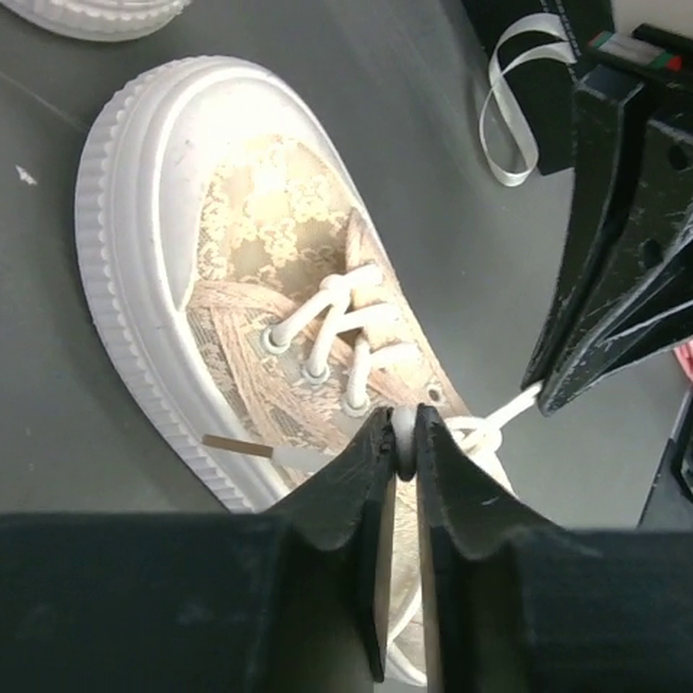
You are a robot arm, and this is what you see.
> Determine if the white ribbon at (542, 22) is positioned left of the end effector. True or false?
False
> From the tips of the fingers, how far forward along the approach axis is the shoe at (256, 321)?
Approx. 35 millimetres.
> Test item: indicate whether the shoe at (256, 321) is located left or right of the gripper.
Confirmed: left.
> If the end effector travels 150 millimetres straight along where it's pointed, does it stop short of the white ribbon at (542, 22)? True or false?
True
